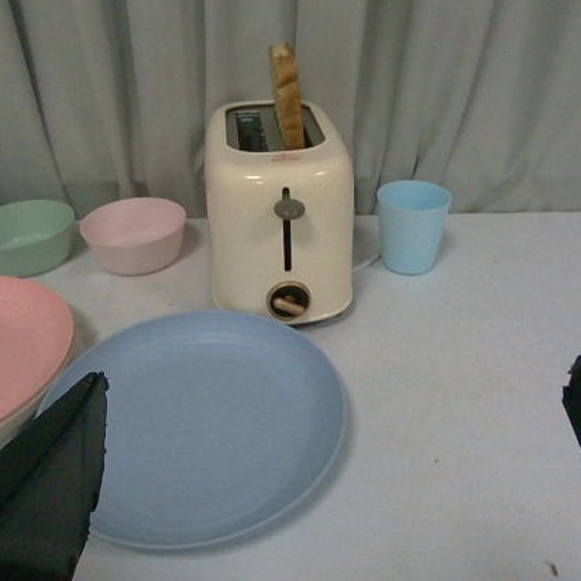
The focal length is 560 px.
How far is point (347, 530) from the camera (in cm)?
35.3
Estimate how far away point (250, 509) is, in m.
0.361
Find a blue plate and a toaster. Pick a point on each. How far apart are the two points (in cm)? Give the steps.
Blue plate: at (226, 432), depth: about 41.8 cm
Toaster: at (278, 203), depth: about 44.9 cm
Gap in the image plane: about 17.7 cm
Depth gap = 44.9 - 41.8 = 3.1 cm
Distance = sqrt(gap in the image plane^2 + depth gap^2) = sqrt(17.7^2 + 3.1^2) = 18.0 cm
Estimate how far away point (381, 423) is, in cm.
42.9
